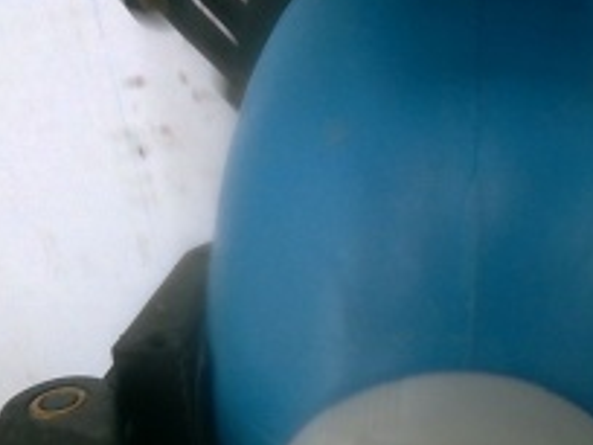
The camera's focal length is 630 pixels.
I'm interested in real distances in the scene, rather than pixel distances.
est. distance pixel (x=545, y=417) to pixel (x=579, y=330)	0.5 inches.
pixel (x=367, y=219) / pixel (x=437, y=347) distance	0.6 inches.
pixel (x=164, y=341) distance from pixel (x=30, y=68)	10.3 inches.
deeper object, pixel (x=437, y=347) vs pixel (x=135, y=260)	Pixel (x=135, y=260).
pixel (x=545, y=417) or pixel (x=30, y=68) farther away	Pixel (x=30, y=68).
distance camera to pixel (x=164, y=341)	3.0 inches.
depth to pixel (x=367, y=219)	2.7 inches.
